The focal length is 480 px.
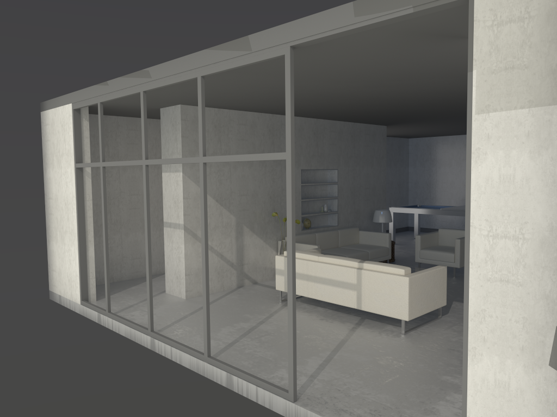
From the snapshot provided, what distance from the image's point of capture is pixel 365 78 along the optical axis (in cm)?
452

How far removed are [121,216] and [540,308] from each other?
6.27 metres

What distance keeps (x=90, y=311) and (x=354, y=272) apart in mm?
3236

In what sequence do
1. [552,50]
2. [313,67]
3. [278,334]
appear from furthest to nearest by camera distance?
1. [278,334]
2. [313,67]
3. [552,50]

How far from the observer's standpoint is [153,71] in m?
4.47

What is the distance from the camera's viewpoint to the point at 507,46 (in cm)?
223

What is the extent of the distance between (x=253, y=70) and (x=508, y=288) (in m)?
2.74

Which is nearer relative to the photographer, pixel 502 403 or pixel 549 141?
pixel 549 141

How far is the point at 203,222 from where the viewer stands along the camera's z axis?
160 inches

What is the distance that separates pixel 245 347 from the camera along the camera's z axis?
4513 millimetres

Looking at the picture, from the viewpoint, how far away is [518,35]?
2.19m

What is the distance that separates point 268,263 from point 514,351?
514 centimetres

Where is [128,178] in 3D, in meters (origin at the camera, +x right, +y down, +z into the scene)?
(-2.30, -0.45, 7.38)

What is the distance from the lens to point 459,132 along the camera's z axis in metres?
11.0

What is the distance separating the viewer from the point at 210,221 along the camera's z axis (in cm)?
648

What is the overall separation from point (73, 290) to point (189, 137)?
8.08 feet

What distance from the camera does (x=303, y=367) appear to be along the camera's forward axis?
402 centimetres

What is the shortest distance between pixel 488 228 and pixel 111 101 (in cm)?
473

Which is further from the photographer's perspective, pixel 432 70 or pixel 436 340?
pixel 436 340

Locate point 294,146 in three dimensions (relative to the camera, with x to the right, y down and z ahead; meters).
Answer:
(0.11, -0.43, 3.29)

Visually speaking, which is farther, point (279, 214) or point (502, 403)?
point (279, 214)

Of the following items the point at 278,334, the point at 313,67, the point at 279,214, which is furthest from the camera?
the point at 279,214

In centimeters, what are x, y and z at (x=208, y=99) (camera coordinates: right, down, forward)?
(-83, -129, 566)
